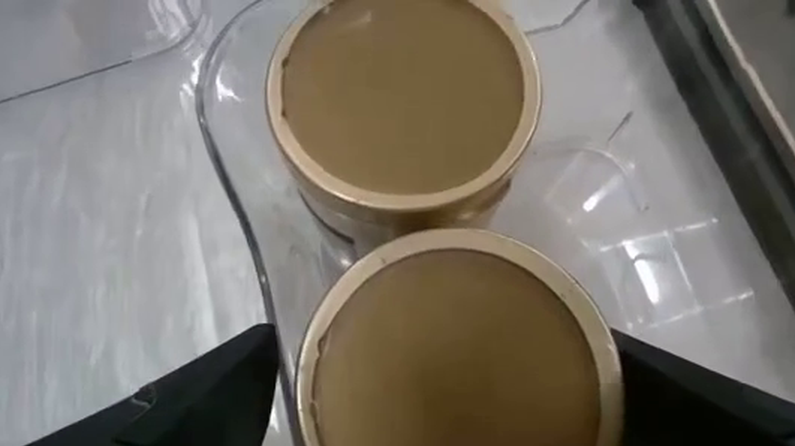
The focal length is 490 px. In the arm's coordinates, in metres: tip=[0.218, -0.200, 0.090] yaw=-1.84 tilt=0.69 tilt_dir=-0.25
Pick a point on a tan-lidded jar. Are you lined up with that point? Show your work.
Tan-lidded jar: at (460, 380)
Where the gripper would land, going straight down: (439, 352)
Error right in the picture ≈ 0.002 m
Error up in the picture ≈ -0.008 m
Picture right, in the arm's axes = (cos(yaw), sin(yaw)) = (cos(-1.84), sin(-1.84)) = (-0.266, -0.964)
Picture up, in the arm's axes = (-sin(yaw), cos(yaw)) = (0.964, -0.266)
Move = error right × picture right + error up × picture up = 0.002 × (-0.266, -0.964) + (-0.008) × (0.964, -0.266) = (-0.008, 0.000) m
New position = tip + move = (0.218, -0.200) + (-0.008, 0.000) = (0.210, -0.200) m
Distance to move = √((-0.008)² + 0.000²) = 0.008 m
Lined up (within 0.02 m)? 0.008 < 0.02, so yes
